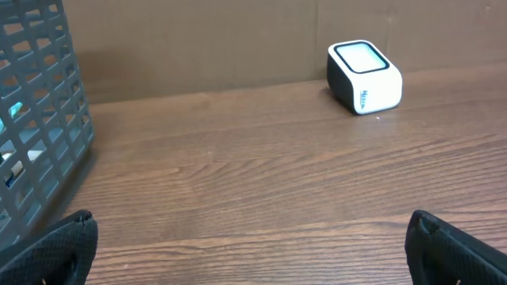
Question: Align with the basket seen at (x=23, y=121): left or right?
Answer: left

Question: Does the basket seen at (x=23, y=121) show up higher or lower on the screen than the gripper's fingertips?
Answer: higher

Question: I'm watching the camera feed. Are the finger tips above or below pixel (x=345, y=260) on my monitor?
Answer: above

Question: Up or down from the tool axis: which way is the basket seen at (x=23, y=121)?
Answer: down

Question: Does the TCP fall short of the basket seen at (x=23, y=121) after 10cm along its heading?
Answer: yes

